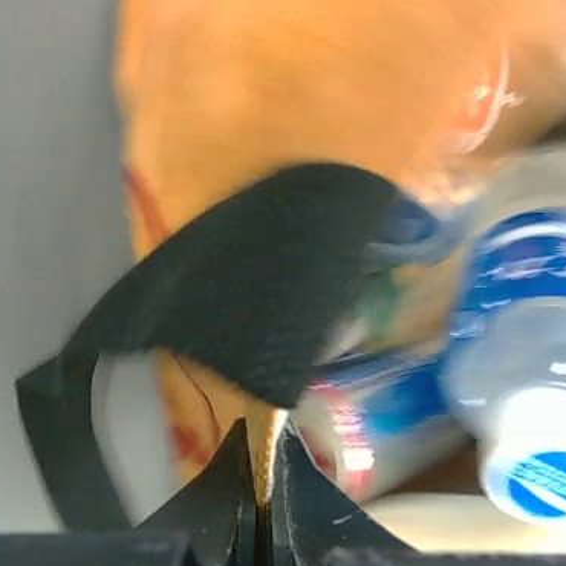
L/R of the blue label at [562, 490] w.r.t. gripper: right
